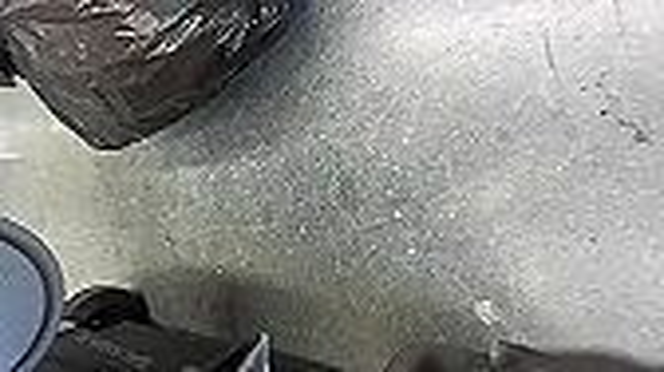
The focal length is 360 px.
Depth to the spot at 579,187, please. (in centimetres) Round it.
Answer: about 27cm
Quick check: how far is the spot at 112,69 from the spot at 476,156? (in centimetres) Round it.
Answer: about 33cm
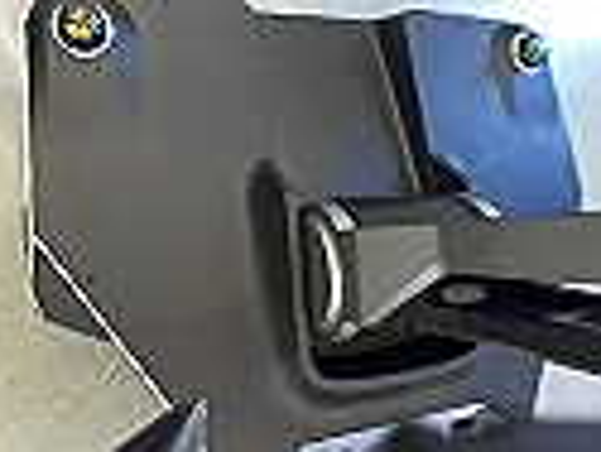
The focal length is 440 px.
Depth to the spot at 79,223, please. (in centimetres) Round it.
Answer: about 37cm
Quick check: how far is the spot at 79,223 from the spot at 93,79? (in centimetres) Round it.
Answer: about 14cm
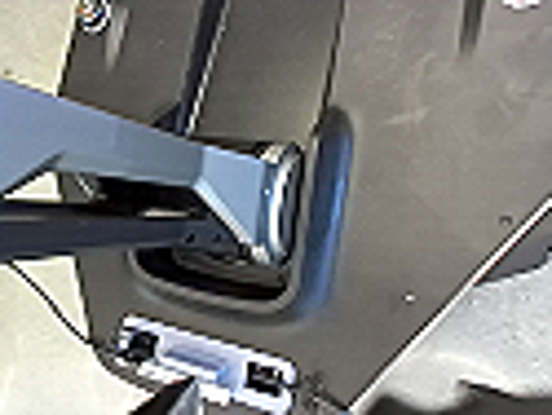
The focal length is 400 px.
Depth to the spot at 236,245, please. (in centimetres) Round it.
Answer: about 35cm
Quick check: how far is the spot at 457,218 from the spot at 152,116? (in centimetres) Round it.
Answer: about 38cm
